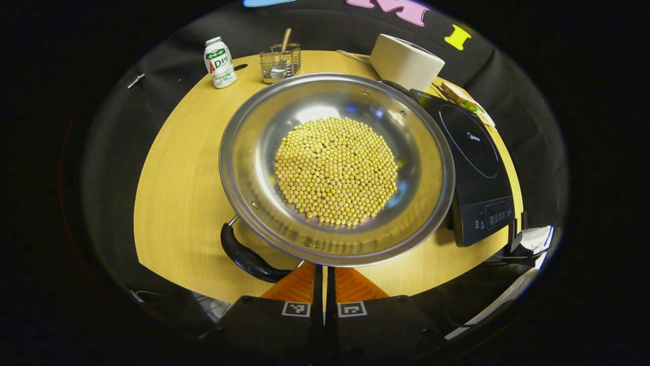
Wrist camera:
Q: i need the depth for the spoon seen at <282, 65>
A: Estimated at 9.8 in.
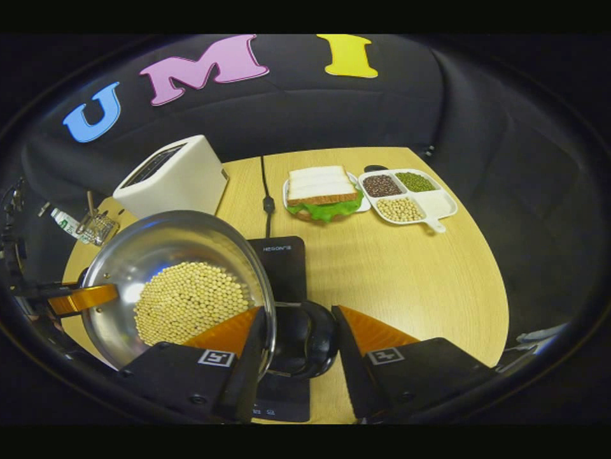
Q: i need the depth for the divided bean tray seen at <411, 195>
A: Estimated at 10.9 in.
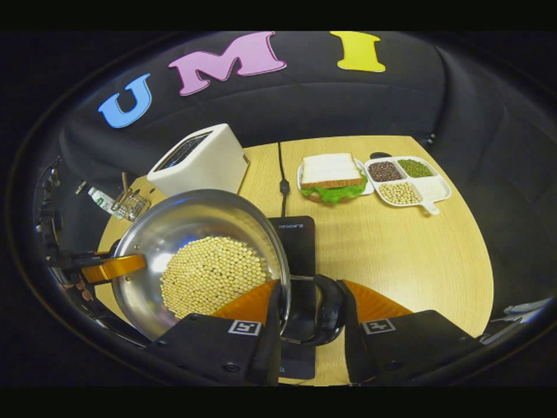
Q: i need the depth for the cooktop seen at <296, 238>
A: Estimated at 8.6 in.
